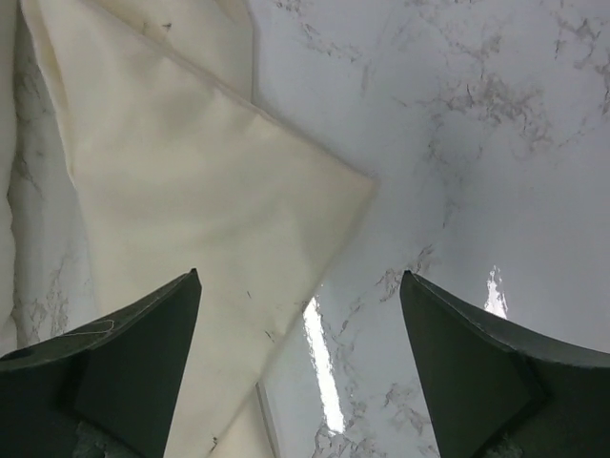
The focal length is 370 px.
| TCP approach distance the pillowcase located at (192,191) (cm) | 7.5 |
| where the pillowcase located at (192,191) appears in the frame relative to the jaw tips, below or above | above |
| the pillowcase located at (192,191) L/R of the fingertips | left |
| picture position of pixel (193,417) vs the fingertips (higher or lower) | lower |
